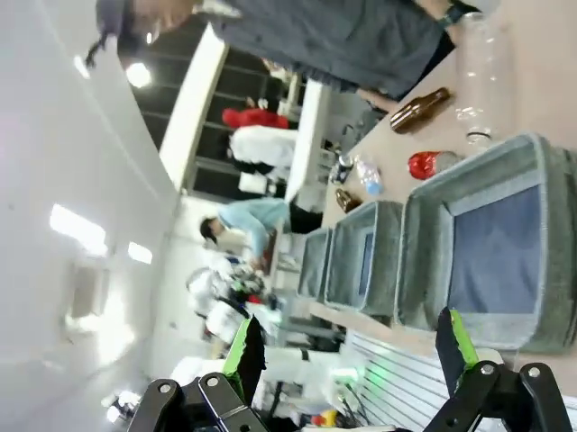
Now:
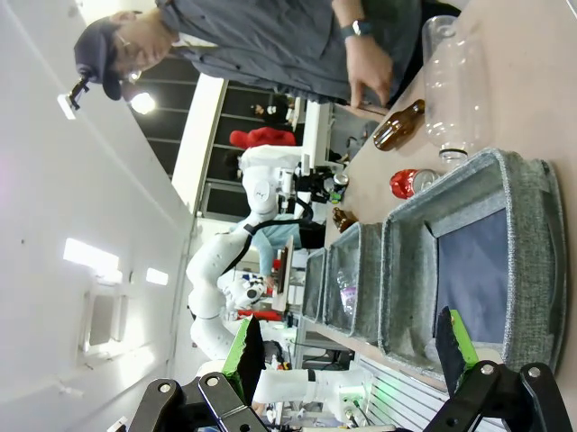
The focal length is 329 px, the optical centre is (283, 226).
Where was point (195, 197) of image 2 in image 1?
[182, 175]
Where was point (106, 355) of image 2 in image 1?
[87, 330]
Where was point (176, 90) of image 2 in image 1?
[170, 65]
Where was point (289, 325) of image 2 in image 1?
[273, 308]
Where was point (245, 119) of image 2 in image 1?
[238, 100]
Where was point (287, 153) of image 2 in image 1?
[279, 136]
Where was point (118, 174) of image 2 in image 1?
[110, 145]
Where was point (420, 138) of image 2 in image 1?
[439, 123]
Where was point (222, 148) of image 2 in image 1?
[212, 127]
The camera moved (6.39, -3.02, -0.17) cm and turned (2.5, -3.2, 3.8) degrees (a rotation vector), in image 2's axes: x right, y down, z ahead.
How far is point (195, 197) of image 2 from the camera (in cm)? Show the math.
In image 1: (182, 175)
Lens distortion: small
With the camera's turn undone = (182, 175) rotated by (-2.5, 3.2, -3.8) degrees = (200, 196)
Disparity in x = 200 - 195 = 5 px, too small to triangulate
Depth by eye ≈ 566.5 cm
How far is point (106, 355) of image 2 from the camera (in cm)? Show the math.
In image 1: (87, 330)
Lens distortion: too large to triangulate
Depth by eye ≈ 289.3 cm
